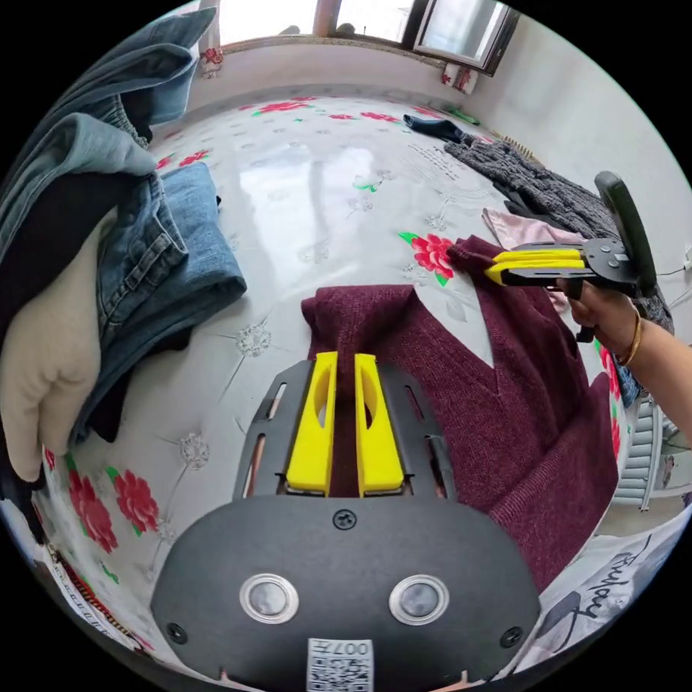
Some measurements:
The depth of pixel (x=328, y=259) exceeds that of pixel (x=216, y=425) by 0.069 m.
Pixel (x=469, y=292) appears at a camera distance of 0.259 m.
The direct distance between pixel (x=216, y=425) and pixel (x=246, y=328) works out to 0.109 m.
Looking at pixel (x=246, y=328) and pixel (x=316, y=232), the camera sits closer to pixel (x=246, y=328).
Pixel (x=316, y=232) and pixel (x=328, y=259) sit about 0.057 m from each other.
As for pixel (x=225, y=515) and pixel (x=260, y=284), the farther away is pixel (x=260, y=284).
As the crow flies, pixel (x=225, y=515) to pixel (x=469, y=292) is 0.323 m.
